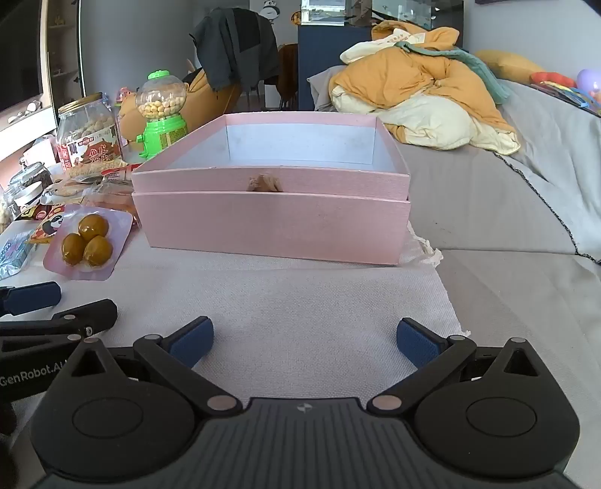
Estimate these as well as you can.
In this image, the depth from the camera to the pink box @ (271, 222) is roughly 180 mm.
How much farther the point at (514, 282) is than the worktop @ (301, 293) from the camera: 114 mm.
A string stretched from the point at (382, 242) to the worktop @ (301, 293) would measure 63 mm.
